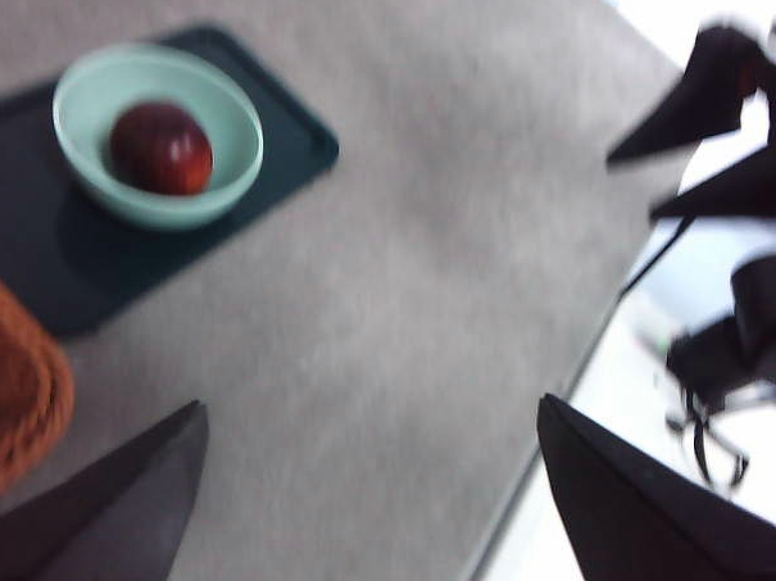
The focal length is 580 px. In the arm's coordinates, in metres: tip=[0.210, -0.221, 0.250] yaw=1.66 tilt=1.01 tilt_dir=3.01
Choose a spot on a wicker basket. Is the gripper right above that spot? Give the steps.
Wicker basket: pixel (13, 376)
Where the gripper would land: (230, 578)
Error right in the picture ~ -0.117 m
Error up in the picture ~ 0.072 m
Picture right, in the arm's axes = (cos(yaw), sin(yaw)) = (cos(1.66), sin(1.66)) = (-0.089, 0.996)
Picture up, in the arm's axes = (-sin(yaw), cos(yaw)) = (-0.996, -0.089)
Move = error right * picture right + error up * picture up = -0.117 * (-0.089, 0.996) + 0.072 * (-0.996, -0.089) = (-0.061, -0.123) m
Target = tip + move = (0.210, -0.221) + (-0.061, -0.123) = (0.149, -0.344) m
Length of the move = sqrt((-0.061)**2 + (-0.123)**2) = 0.137 m
Lined up (within 0.02 m)? 0.137 >= 0.02, so no
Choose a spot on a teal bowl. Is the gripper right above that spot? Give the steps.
Teal bowl: pixel (110, 80)
Where the gripper would land: (230, 578)
Error right in the picture ~ -0.124 m
Error up in the picture ~ 0.278 m
Picture right, in the arm's axes = (cos(yaw), sin(yaw)) = (cos(1.66), sin(1.66)) = (-0.089, 0.996)
Picture up, in the arm's axes = (-sin(yaw), cos(yaw)) = (-0.996, -0.089)
Move = error right * picture right + error up * picture up = -0.124 * (-0.089, 0.996) + 0.278 * (-0.996, -0.089) = (-0.266, -0.148) m
Target = tip + move = (0.210, -0.221) + (-0.266, -0.148) = (-0.056, -0.369) m
Length of the move = sqrt((-0.266)**2 + (-0.148)**2) = 0.304 m
Lined up (within 0.02 m)? 0.304 >= 0.02, so no
